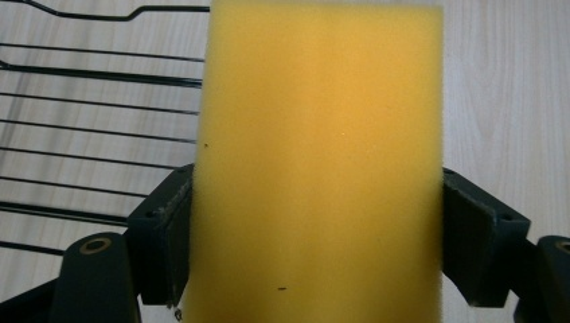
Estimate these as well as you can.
the sponge at pixel column 316, row 162 depth estimate	8 cm
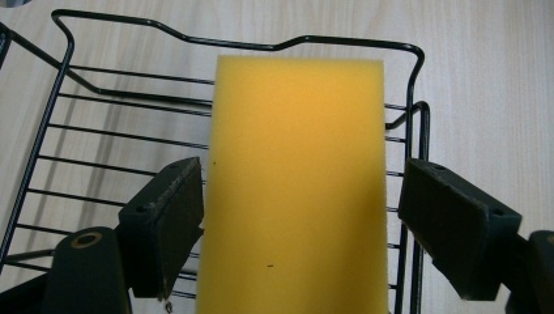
the yellow sponge at pixel column 297, row 162 depth estimate	11 cm
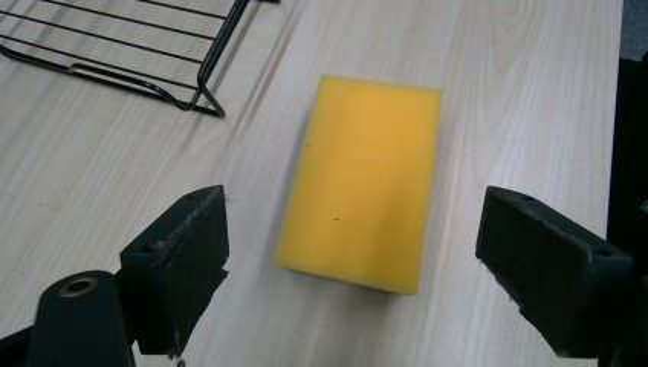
the sponge at pixel column 362, row 179 depth estimate	17 cm
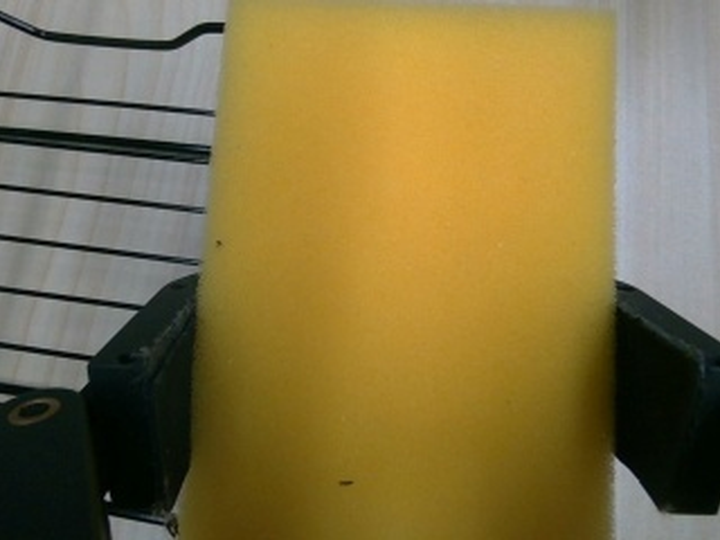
the sponge at pixel column 403, row 271 depth estimate	8 cm
